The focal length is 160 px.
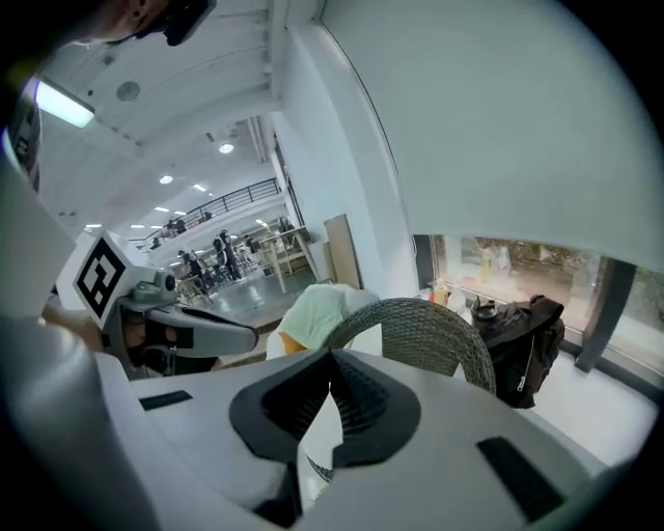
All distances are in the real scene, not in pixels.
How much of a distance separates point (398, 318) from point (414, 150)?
737 mm

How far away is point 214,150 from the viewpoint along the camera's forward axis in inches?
162.86

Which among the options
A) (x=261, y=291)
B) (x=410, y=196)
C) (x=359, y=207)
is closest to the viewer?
(x=410, y=196)

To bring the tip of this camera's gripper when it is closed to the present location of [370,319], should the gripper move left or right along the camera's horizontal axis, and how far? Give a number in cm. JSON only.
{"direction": "right", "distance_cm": 15.1}

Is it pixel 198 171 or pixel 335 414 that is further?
pixel 198 171

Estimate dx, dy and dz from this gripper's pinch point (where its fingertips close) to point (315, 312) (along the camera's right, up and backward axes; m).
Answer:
(-0.101, -0.244, -0.931)

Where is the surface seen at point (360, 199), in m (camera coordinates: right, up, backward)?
(0.157, 0.379, -0.802)

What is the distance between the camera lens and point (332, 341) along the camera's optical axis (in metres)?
0.572

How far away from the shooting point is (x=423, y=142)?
1.655 ft

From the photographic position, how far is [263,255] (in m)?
3.376

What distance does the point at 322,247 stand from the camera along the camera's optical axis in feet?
6.658

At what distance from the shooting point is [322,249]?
80.25 inches

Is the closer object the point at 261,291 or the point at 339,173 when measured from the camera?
the point at 339,173

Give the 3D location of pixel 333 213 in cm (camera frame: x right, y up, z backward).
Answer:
(1.5, 49.1, -132.1)

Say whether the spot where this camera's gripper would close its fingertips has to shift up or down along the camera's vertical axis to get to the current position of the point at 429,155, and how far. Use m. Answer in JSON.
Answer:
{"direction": "up", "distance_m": 0.540}

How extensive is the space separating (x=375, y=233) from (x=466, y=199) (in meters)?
0.454

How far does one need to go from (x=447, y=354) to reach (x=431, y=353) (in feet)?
0.200

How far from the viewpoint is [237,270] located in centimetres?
432.6

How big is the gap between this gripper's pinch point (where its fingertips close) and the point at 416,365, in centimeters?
51.3

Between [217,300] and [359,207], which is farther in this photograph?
[217,300]

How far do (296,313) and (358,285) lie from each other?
552 mm

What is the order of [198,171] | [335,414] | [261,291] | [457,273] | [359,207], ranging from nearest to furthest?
[335,414] < [359,207] < [457,273] < [261,291] < [198,171]

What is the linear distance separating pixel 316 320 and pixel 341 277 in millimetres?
775

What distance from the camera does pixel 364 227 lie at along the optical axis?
88.0 centimetres

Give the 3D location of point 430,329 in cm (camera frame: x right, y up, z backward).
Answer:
(28.6, -17.6, -39.6)

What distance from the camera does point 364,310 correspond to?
1.836 ft

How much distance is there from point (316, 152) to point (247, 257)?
423.3 cm
